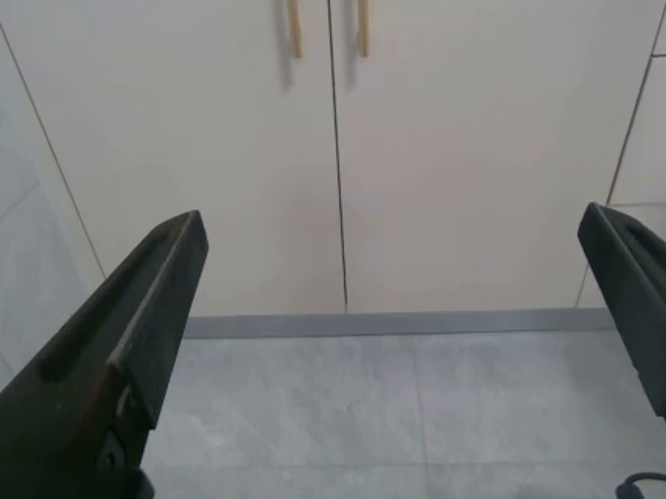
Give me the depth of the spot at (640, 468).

approx. 78.6 centimetres

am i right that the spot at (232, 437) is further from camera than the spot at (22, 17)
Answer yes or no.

yes

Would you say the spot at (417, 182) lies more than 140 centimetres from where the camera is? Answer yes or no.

no

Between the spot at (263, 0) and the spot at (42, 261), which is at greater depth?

the spot at (42, 261)

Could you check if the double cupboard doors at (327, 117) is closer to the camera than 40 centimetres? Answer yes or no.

no

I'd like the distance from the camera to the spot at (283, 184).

approx. 76.0 centimetres

